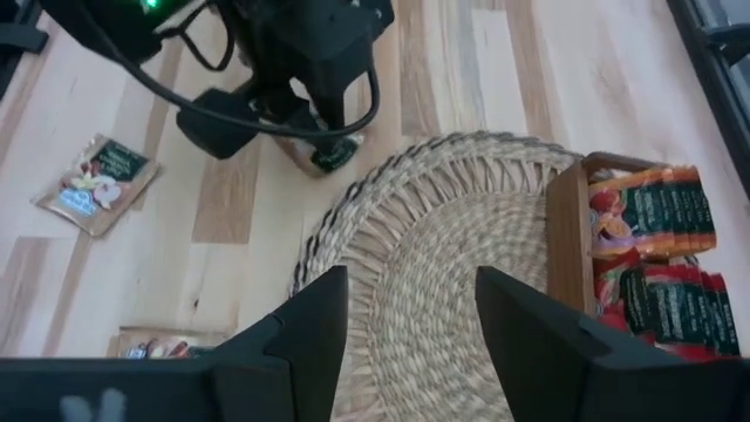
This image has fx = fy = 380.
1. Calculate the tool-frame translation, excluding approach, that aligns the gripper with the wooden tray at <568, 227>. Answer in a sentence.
To line the gripper up with the wooden tray at <568, 227> in its own frame, it should move 14.5 cm to the right and 6.2 cm down.
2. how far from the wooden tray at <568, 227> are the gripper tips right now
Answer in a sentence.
The wooden tray at <568, 227> is located 24.4 cm from the end effector's fingertips.
